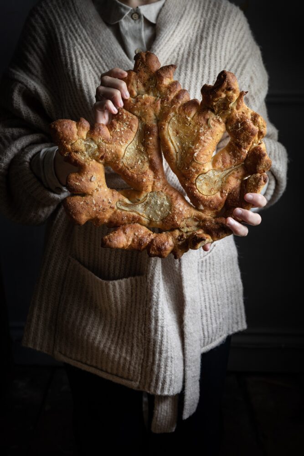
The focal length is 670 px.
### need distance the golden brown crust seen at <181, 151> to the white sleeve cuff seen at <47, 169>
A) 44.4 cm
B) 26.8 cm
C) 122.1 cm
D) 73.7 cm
B)

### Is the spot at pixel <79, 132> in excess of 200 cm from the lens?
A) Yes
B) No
B)

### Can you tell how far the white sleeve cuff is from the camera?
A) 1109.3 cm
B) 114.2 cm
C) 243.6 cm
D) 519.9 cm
B)

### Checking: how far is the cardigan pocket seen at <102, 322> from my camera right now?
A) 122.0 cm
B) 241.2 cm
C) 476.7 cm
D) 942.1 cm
A)

